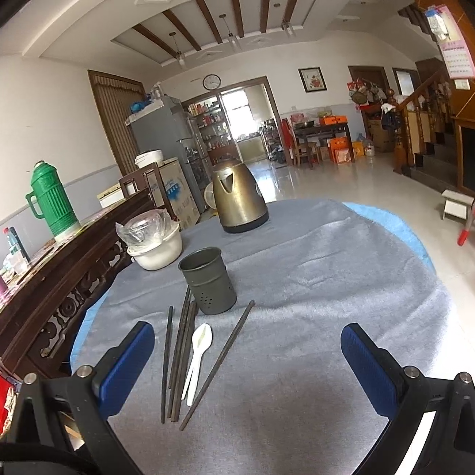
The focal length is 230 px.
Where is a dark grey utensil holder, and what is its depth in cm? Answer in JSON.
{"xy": [204, 271], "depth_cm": 35.6}
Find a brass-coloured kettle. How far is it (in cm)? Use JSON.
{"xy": [241, 205], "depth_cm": 64.1}
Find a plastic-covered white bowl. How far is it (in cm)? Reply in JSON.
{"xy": [168, 251], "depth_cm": 62.0}
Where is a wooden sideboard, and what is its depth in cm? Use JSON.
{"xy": [97, 259], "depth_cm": 64.2}
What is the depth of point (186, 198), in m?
2.561
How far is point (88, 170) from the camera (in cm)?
170.9
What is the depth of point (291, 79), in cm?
339.6
